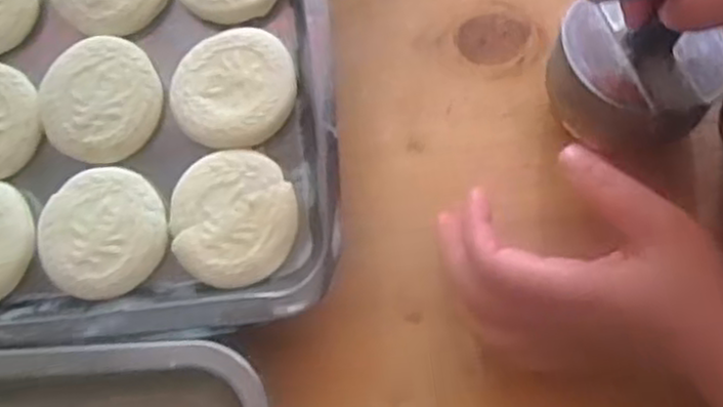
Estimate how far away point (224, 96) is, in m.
0.41
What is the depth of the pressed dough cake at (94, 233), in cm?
41.4
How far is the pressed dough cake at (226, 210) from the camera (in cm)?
40.9
